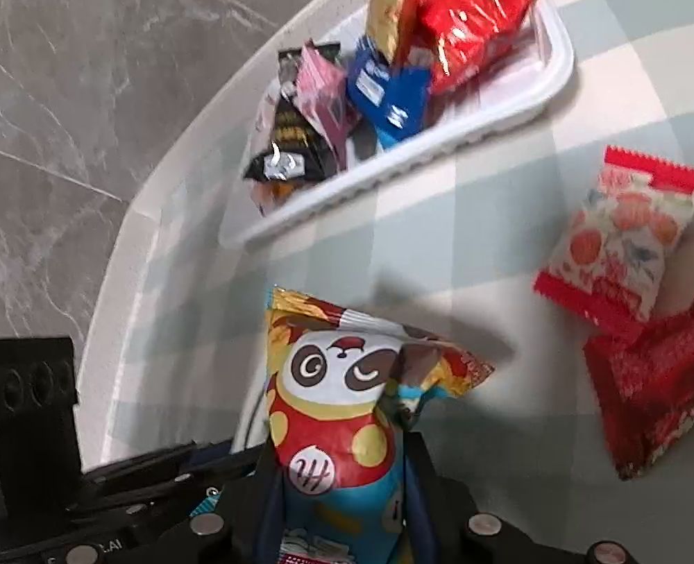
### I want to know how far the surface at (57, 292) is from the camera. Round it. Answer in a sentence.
From the lens, the surface at (57, 292) is about 56 centimetres away.

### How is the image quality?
The photo is evenly lit but a little soft and grainy.

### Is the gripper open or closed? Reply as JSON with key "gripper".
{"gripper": "closed on a packet"}

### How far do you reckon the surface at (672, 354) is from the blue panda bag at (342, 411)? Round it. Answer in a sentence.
The distance of the surface at (672, 354) from the blue panda bag at (342, 411) is about 9 centimetres.

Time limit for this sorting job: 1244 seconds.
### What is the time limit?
1244 seconds

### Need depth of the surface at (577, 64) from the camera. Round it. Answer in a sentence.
From where the picture was taken, the surface at (577, 64) is about 16 centimetres away.

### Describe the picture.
A black gripper holds a colourful panda-printed packet over a checked tablecloth, with a white tray of wrapped items and two more red packets nearby.

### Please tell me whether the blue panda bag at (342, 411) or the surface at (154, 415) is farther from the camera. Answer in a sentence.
Measured from the camera, the farther of the blue panda bag at (342, 411) and the surface at (154, 415) is the surface at (154, 415).

